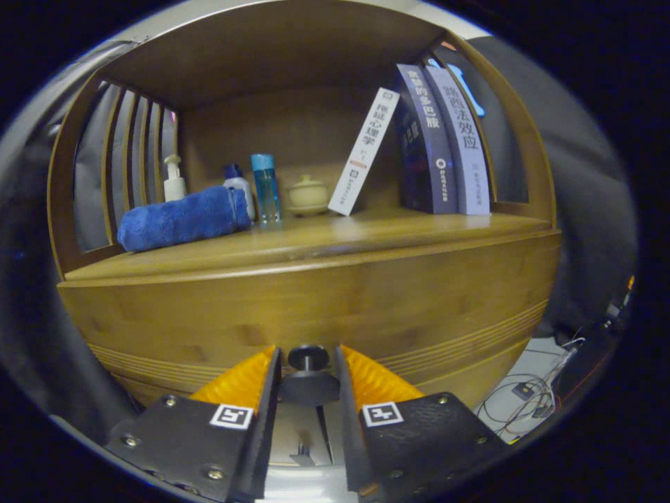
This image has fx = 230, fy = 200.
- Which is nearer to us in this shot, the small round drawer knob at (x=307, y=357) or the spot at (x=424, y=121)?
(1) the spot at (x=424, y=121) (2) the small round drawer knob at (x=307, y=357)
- (2) the small round drawer knob at (x=307, y=357)
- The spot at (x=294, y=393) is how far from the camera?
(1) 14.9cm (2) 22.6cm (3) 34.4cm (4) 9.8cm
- (4) 9.8cm
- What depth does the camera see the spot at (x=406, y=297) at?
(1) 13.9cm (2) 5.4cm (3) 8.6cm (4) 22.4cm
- (1) 13.9cm
